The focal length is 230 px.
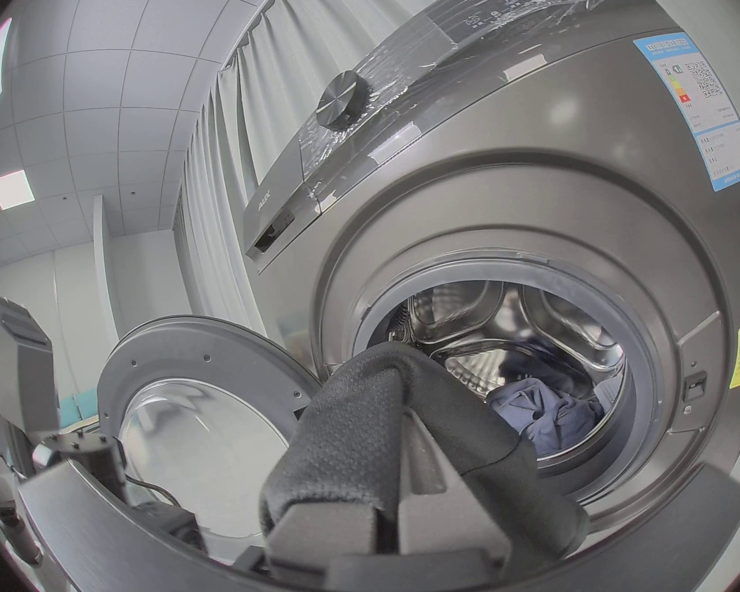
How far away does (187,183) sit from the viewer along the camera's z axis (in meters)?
1.990

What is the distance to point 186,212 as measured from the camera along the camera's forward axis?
7.020 ft

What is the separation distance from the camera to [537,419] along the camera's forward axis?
27.9 cm

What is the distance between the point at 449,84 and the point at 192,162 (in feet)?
9.062

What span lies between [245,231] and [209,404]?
277mm

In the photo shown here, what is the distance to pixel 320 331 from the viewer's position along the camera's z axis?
1.018 ft

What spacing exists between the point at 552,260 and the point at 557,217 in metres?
0.029

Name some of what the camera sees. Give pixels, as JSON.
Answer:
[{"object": "cloth", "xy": [374, 422]}]

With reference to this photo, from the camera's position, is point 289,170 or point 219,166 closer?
point 289,170

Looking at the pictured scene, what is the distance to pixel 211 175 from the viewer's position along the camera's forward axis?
139.1 cm

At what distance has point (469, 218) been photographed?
0.513 feet

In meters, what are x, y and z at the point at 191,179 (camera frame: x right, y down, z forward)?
(-1.812, -1.145, 1.810)

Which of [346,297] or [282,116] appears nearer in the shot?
[346,297]

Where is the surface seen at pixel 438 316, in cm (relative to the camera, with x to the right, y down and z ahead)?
(15.9, 4.9, 52.4)

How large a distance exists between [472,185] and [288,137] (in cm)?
119.8

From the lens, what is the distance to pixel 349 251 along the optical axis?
238 mm

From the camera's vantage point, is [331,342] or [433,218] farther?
[331,342]

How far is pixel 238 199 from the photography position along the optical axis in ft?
4.029
